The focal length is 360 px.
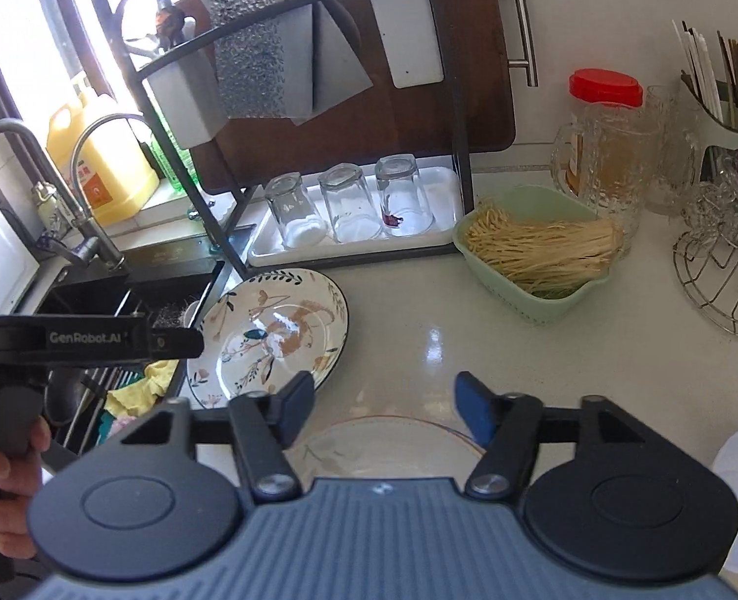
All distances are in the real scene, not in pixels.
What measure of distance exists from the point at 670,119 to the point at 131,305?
0.862 metres

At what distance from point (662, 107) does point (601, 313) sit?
0.863 ft

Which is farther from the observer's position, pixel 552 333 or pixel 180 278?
pixel 180 278

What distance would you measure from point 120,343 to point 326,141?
333 millimetres

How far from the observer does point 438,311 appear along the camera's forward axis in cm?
35.2

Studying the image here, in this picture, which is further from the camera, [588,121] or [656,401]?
[588,121]

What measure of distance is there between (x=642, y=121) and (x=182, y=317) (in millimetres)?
673

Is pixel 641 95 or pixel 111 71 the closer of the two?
pixel 641 95

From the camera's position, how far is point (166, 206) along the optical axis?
2.069ft

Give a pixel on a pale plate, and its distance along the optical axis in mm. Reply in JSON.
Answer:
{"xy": [379, 445], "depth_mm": 247}

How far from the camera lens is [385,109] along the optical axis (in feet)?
1.193

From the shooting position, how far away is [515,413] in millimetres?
82

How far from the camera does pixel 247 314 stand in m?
0.405

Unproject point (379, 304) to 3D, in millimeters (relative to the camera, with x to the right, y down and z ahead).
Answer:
(10, 4, 377)

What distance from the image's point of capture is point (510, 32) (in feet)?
0.961

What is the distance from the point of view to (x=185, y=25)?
22.9cm

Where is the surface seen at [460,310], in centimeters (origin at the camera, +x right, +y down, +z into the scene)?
(8.9, 1.0, 34.7)

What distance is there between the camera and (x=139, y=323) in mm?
159
